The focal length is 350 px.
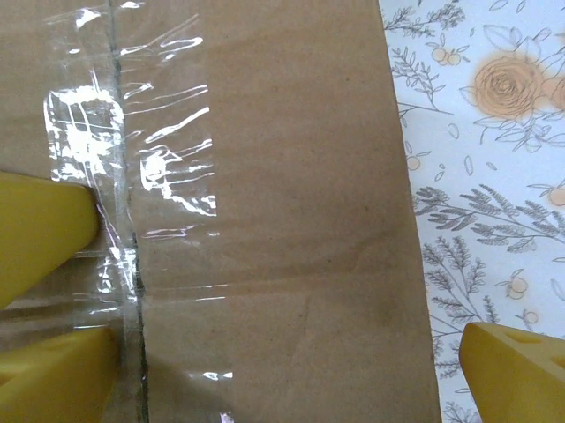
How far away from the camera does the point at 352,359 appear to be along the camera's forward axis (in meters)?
0.087

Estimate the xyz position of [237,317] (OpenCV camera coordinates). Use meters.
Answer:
(-0.013, 0.028, 0.092)

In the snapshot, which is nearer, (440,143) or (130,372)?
(130,372)

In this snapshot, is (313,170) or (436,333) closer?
(313,170)

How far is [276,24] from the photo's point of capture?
96 millimetres

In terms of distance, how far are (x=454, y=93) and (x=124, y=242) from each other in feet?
0.736

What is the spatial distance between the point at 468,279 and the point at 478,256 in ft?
0.054

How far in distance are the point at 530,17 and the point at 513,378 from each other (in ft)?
0.819

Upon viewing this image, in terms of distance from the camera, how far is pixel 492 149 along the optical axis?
0.727 feet

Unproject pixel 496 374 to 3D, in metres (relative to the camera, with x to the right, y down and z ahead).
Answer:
(0.049, 0.038, 0.080)

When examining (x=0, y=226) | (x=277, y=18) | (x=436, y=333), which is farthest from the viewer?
(x=436, y=333)

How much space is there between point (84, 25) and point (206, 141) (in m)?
0.054

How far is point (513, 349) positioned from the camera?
7.4 cm

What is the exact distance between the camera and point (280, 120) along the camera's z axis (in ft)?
0.310

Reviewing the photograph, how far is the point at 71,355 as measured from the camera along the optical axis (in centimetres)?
7.6

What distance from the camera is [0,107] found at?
0.342ft

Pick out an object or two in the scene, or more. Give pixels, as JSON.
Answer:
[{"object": "tape", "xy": [132, 176]}]

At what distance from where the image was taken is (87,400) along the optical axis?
0.081 meters
